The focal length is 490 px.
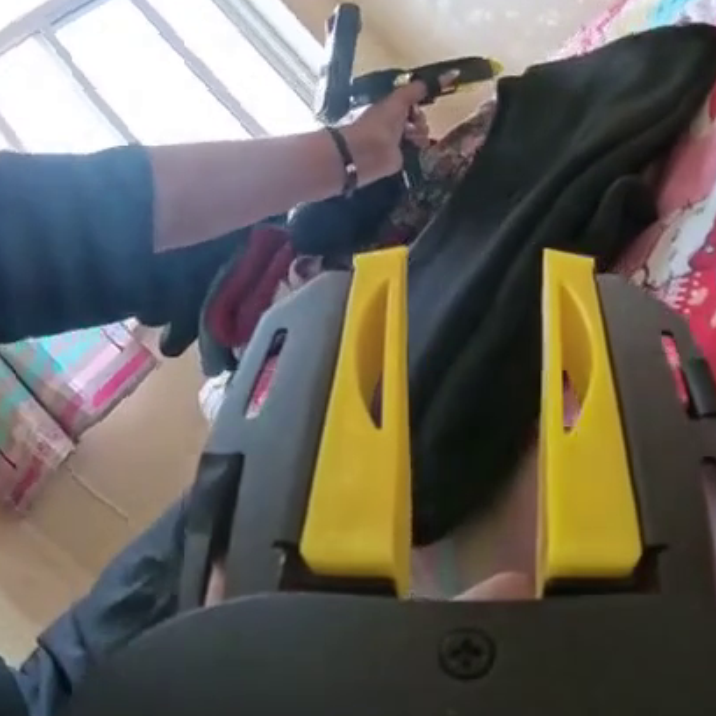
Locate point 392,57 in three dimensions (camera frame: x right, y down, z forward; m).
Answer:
(0.108, -1.340, 1.951)

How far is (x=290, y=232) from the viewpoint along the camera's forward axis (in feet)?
2.555

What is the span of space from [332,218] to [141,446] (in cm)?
109.4

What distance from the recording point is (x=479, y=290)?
0.228 m

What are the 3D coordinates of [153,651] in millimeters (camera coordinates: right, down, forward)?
(-26, 36, 54)

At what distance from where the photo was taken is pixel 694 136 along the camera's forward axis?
0.895ft

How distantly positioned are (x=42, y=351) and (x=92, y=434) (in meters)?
0.280

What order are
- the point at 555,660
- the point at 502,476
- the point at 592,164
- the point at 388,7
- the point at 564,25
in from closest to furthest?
the point at 555,660 < the point at 502,476 < the point at 592,164 < the point at 564,25 < the point at 388,7

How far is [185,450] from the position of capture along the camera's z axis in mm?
1534

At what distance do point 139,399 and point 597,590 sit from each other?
1601 mm

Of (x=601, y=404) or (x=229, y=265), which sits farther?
(x=229, y=265)

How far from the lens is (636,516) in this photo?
61 millimetres

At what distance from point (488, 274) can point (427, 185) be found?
486 mm

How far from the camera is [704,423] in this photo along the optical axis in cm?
6.8

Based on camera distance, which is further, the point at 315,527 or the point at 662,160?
the point at 662,160

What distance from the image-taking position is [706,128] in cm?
26.4

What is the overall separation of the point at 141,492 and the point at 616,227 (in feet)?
5.093

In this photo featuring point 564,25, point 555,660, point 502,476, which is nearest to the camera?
point 555,660

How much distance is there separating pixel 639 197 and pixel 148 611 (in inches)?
19.97

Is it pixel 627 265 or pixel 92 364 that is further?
pixel 92 364

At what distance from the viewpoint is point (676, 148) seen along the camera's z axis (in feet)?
0.927

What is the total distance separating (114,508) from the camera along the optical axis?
4.661ft

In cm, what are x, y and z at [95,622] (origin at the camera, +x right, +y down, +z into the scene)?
(-24.9, 24.6, 40.2)
